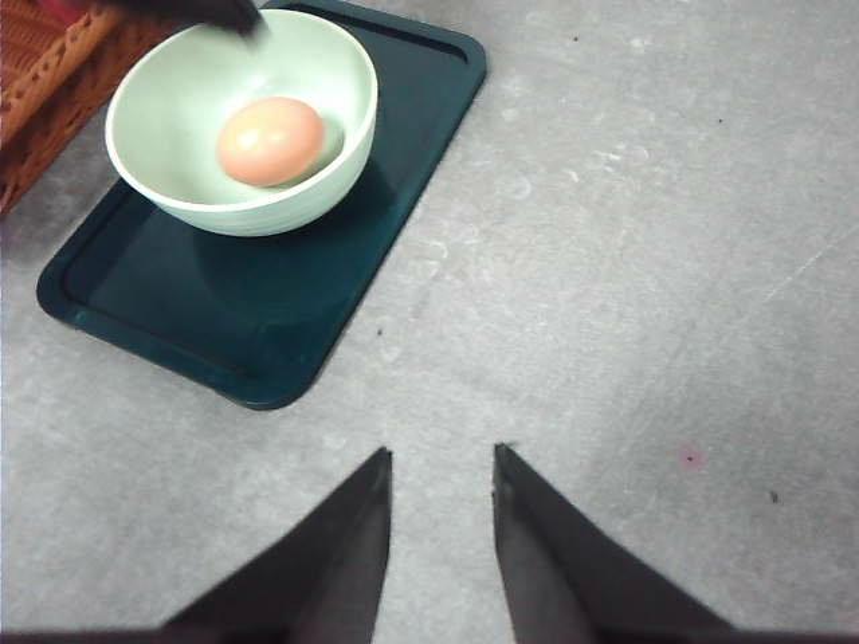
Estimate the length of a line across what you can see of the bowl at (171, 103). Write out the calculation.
Real size ~ 12.8 cm
Edge pixels: (111, 158), (376, 97)
Size in pixels = sqrt((376 - 111)**2 + (158 - 97)**2) = 272 px
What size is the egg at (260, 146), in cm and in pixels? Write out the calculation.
Real size ~ 5.9 cm
Edge pixels: (221, 166), (320, 117)
Size in pixels = sqrt((320 - 221)**2 + (166 - 117)**2) = 110 px
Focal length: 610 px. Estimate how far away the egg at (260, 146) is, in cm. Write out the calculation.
Depth = focal length * real size / size in pixels = 610 * 5.9 / 110 = 32.7 cm
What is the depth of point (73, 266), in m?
0.33
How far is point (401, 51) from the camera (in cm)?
39.4
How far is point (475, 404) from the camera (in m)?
0.29
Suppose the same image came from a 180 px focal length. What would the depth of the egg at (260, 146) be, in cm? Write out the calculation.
Depth = focal length * real size / size in pixels = 180 * 5.9 / 110 = 9.7 cm
